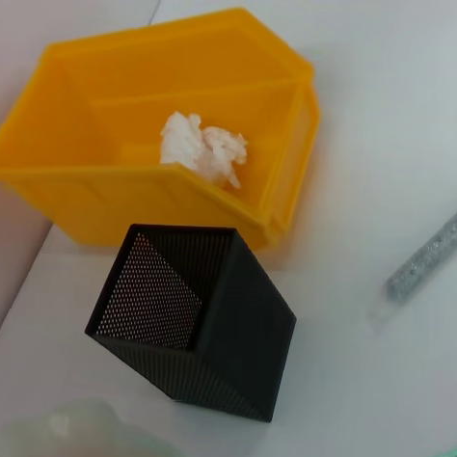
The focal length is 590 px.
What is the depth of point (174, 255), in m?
0.361
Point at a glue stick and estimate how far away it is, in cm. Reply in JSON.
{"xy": [452, 242], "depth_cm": 36.3}
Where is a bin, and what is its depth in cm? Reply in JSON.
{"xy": [80, 193], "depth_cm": 41.9}
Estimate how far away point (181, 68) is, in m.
0.457
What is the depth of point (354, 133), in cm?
45.9
